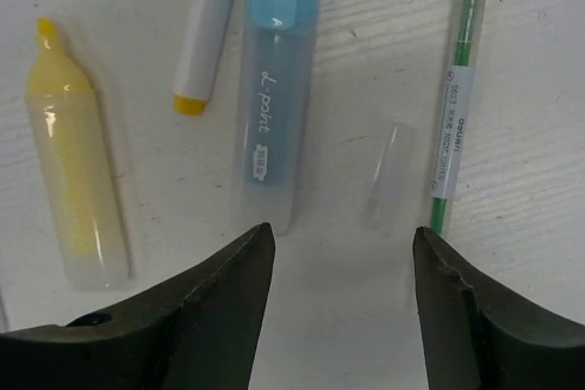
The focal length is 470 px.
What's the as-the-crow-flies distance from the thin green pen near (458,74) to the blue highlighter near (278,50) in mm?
approximately 64 millimetres

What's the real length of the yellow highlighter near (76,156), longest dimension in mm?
approximately 106 millimetres

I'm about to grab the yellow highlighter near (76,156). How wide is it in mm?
approximately 26 millimetres

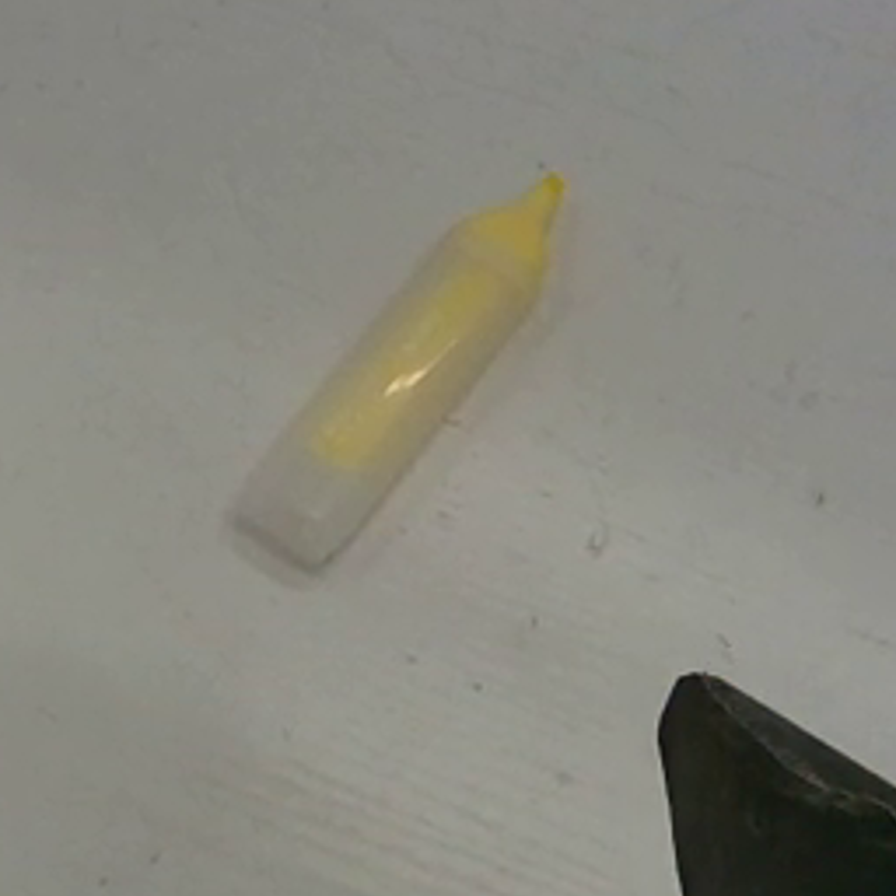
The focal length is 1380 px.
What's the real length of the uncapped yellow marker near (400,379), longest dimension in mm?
approximately 103 millimetres

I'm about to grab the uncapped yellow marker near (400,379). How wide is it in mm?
approximately 25 millimetres

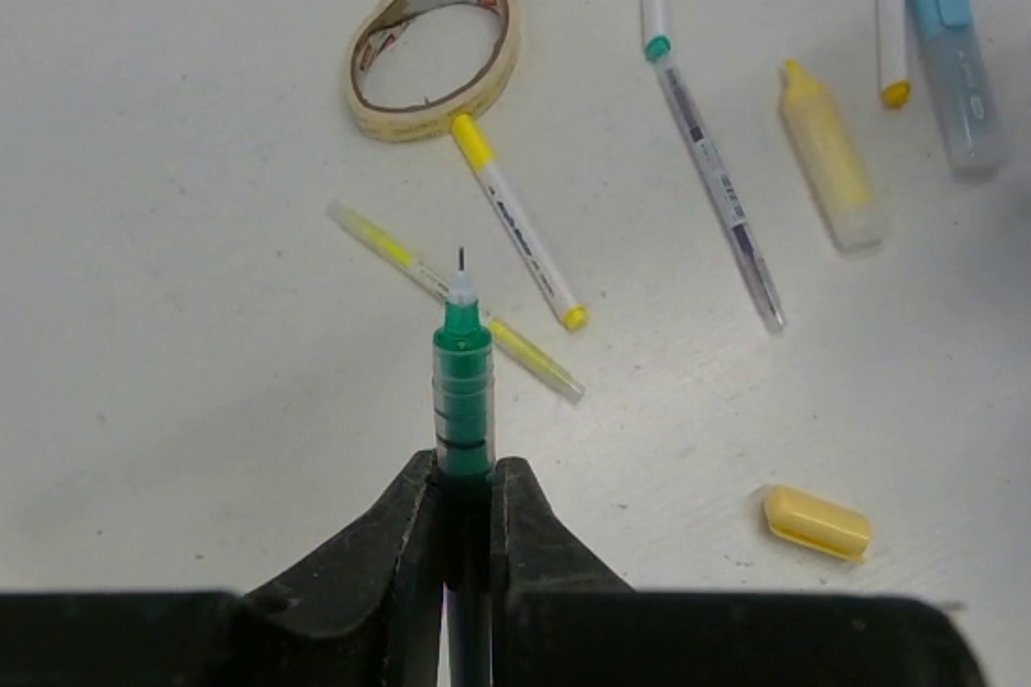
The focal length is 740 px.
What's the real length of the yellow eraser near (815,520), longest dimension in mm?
approximately 45 millimetres

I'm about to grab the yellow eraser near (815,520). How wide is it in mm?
approximately 20 millimetres

